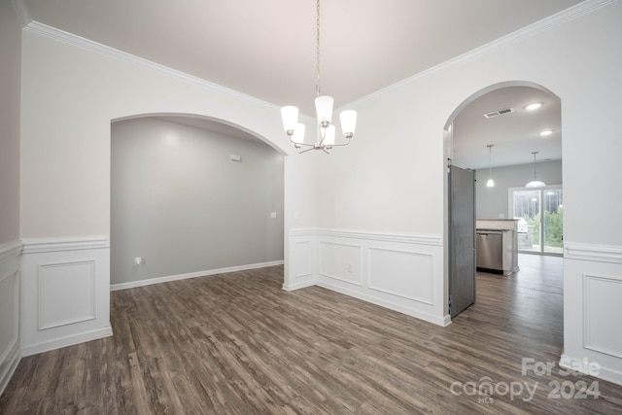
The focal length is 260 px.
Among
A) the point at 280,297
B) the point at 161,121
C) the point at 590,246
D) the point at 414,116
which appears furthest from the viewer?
the point at 161,121

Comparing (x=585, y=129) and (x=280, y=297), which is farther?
(x=280, y=297)

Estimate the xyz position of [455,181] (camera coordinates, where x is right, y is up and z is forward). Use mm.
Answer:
(1825, 332, 3268)

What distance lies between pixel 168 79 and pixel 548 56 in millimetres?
4006

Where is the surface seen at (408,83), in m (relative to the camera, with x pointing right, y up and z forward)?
(1.27, 1.62, 3.36)

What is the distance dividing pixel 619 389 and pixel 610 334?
0.37m

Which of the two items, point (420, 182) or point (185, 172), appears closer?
point (420, 182)

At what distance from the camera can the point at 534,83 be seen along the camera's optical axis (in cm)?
245

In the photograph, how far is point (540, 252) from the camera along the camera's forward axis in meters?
8.54

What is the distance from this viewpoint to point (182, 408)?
1732 mm

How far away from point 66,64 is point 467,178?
4858 millimetres

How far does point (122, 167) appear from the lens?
14.6 feet

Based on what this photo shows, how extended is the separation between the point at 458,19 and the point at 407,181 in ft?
5.56

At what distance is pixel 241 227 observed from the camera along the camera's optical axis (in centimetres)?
590

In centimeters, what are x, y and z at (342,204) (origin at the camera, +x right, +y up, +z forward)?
(52, 5, 424)

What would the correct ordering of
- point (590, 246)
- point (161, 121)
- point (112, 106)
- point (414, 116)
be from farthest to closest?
1. point (161, 121)
2. point (414, 116)
3. point (112, 106)
4. point (590, 246)

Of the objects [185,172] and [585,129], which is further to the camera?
[185,172]

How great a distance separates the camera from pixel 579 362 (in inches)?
84.6

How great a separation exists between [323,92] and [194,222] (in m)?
3.55

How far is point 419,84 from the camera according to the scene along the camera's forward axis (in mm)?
3266

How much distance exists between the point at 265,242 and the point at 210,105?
11.7 ft

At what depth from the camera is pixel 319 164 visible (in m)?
4.72

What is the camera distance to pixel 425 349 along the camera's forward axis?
248 cm
